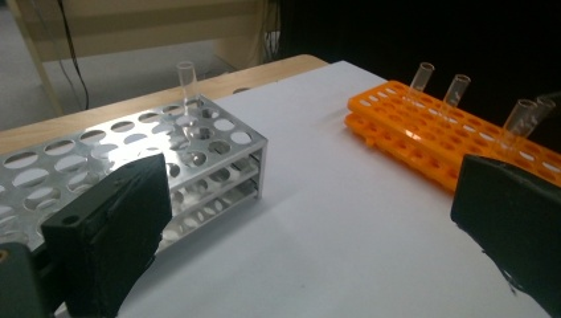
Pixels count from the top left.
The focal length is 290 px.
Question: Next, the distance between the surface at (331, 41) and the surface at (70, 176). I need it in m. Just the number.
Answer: 1.41

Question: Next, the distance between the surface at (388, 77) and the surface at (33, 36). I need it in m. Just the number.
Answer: 1.46

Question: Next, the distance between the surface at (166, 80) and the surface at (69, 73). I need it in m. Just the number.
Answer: 0.63

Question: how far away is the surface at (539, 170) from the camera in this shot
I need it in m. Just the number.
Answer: 0.30

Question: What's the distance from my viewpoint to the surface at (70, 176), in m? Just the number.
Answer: 0.19

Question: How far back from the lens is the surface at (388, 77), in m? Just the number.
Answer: 1.23

